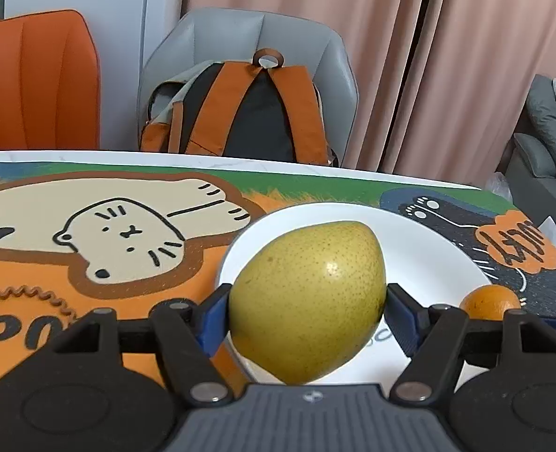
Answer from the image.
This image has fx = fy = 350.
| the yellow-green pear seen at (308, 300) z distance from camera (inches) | 4.5 |
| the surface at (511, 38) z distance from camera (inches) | 49.9 |
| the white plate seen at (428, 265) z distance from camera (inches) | 10.7 |
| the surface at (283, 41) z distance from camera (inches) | 27.6 |
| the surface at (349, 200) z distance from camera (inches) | 15.1 |
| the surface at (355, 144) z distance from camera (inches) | 61.9 |
